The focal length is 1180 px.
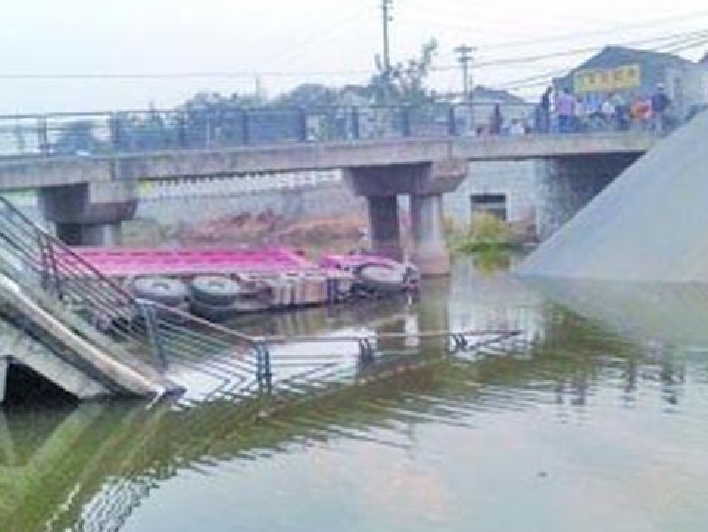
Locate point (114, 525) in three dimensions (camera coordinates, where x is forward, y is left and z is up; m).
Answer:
(8.95, 1.82, -1.96)

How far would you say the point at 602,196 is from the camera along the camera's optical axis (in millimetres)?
26163

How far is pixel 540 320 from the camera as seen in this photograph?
18466 mm

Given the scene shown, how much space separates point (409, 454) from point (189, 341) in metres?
7.29

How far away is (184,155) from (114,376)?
10.5m

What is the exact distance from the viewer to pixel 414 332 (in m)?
17.9

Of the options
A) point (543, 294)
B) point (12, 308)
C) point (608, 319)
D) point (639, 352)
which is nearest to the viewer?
point (12, 308)

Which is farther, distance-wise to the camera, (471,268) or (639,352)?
(471,268)

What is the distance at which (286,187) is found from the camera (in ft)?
142

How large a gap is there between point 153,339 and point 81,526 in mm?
5231

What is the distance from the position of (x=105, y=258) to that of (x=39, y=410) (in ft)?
27.2

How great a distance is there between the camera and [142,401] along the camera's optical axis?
13.2m

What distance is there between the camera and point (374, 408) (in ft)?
40.2

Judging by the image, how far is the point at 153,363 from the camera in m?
15.1

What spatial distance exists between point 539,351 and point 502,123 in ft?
58.0

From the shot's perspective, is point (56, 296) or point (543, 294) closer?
point (56, 296)

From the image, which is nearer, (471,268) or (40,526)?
(40,526)

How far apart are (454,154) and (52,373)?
15.9 metres

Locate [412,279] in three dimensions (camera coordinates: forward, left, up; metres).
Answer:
(23.35, -1.17, -0.26)

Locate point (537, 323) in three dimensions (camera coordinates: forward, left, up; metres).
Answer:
(18.15, -2.83, -0.88)

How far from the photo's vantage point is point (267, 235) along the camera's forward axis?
40926 millimetres

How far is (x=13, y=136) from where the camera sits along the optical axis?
2141 centimetres

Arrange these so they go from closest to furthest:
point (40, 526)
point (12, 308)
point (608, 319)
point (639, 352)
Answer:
point (40, 526), point (12, 308), point (639, 352), point (608, 319)
